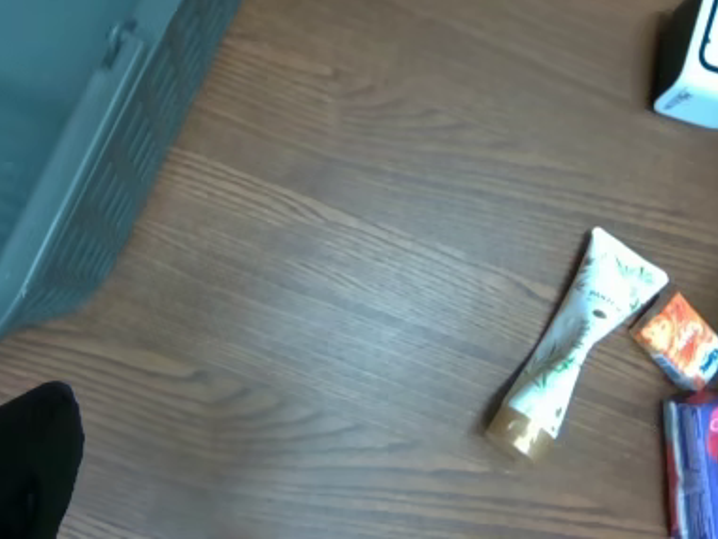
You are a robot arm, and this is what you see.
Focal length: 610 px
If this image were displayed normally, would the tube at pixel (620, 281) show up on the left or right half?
right
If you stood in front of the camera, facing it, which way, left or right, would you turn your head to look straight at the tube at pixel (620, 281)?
left
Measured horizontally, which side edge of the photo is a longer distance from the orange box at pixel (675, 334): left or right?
left
